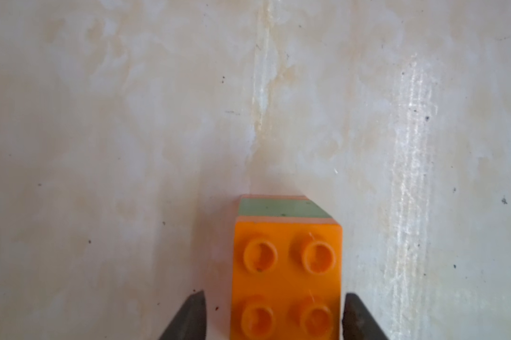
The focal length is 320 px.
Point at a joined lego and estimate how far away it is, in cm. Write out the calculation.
Position in the image: (285, 316)
Edge pixels: (230, 305), (339, 308)
Size in pixels = √((339 - 230)² + (308 - 305)²) = 109 px
True size ≈ 3.1 cm
Depth = focal length × true size / size in pixels = 320 × 3.1 / 109 = 9.1 cm
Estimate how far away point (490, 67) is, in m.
0.16
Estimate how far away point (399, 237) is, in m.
0.15
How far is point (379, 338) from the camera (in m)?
0.07
